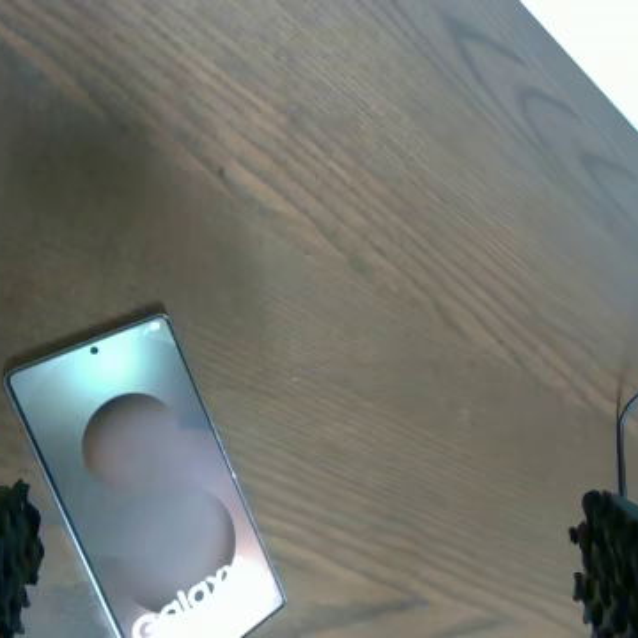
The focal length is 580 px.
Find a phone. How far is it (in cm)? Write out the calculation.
Location: (132, 458)
Edges: (70, 527), (228, 459)
Size in the image = √((228 - 70)² + (527 - 459)²) = 172 px
Physical size ≈ 7.7 cm
Depth = focal length · physical size / size in the image = 580 · 7.7 / 172 = 26.0 cm
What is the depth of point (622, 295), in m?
0.568
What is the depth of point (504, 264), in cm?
46.0
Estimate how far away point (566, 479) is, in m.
0.466
